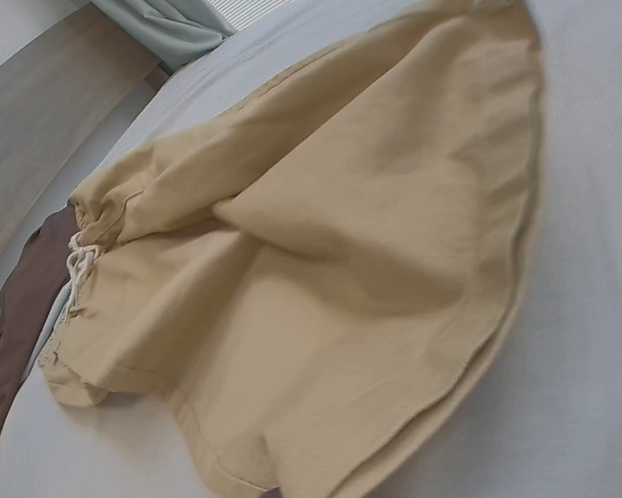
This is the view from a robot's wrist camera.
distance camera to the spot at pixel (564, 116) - 5.4 inches
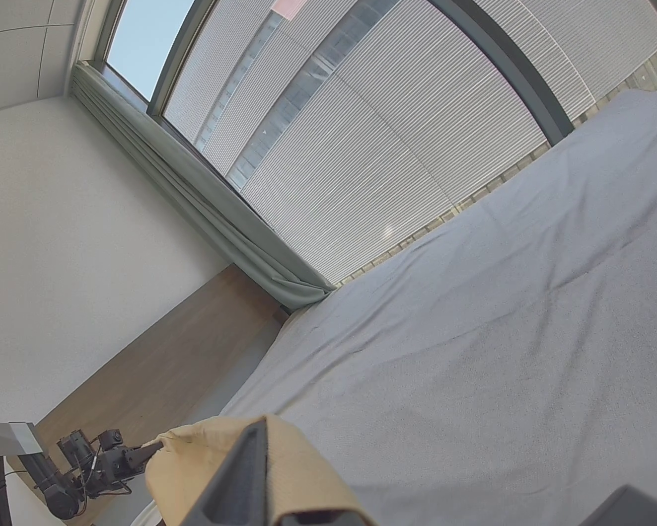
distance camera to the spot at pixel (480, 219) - 32.3 inches
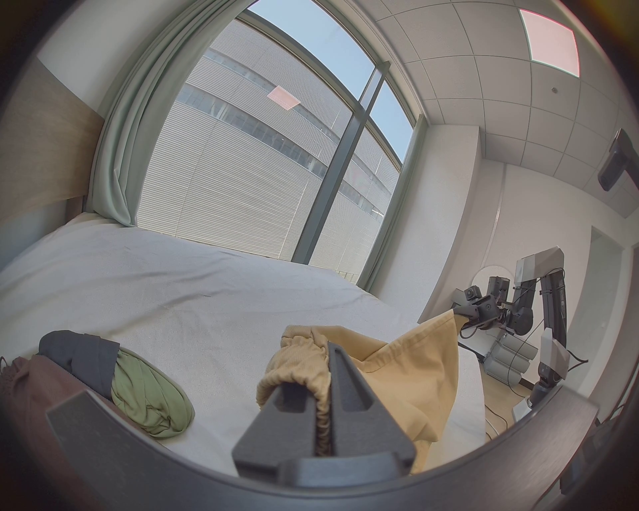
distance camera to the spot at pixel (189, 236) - 36.7 inches
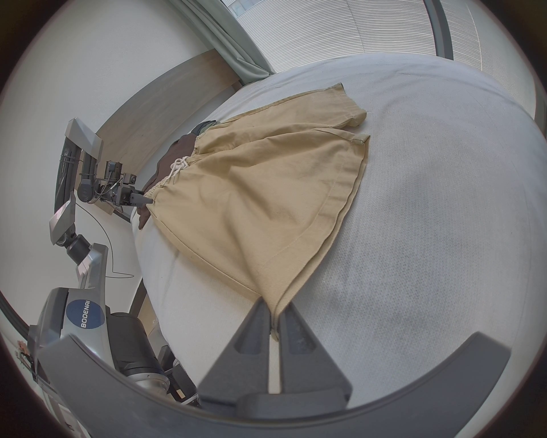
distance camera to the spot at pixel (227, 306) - 5.4 inches
